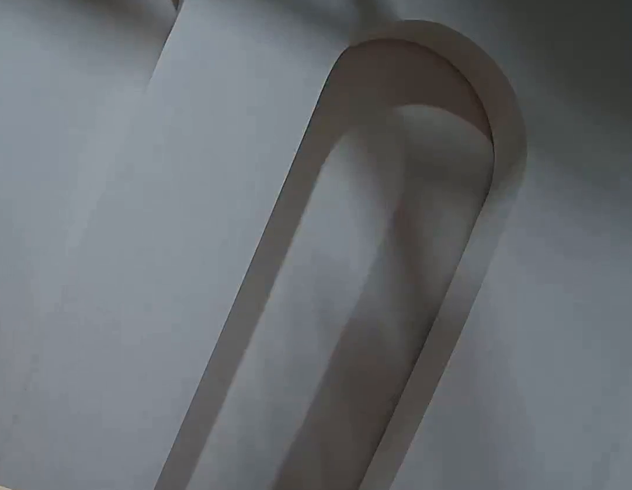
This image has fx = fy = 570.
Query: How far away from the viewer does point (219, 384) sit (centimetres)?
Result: approximately 195.6 cm
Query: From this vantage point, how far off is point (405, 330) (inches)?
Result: approximately 88.0 in
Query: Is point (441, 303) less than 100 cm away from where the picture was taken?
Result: no
